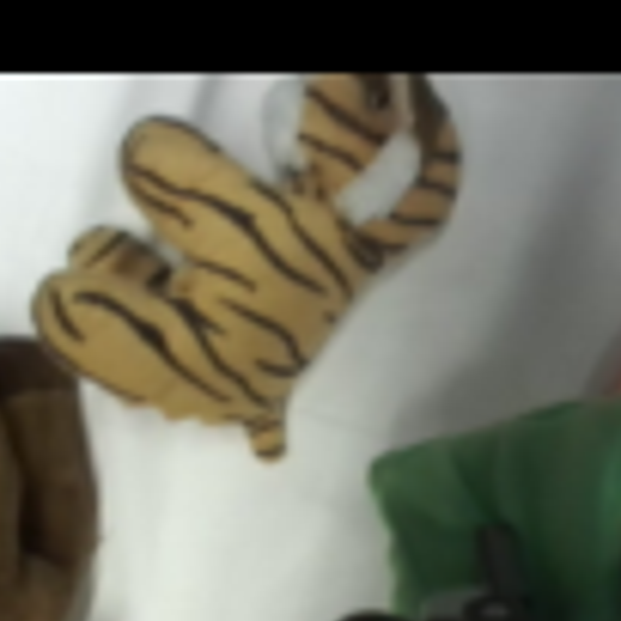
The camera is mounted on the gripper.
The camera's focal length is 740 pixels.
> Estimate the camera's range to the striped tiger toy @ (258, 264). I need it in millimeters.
Somewhere near 226 mm.
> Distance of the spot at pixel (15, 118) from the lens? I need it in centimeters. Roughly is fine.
30 cm or so.
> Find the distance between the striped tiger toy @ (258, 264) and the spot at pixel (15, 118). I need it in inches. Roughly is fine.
Close to 5 in.
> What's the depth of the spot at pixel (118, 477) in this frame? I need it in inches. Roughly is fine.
11 in.
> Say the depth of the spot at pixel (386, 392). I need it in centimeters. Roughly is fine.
It's about 28 cm away.
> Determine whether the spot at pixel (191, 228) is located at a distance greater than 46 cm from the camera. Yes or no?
no
